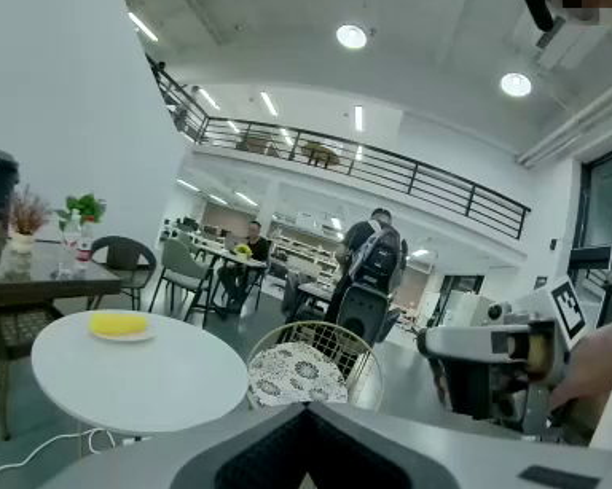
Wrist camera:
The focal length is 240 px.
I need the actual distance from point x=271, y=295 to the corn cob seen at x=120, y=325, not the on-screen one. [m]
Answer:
approximately 4.43m
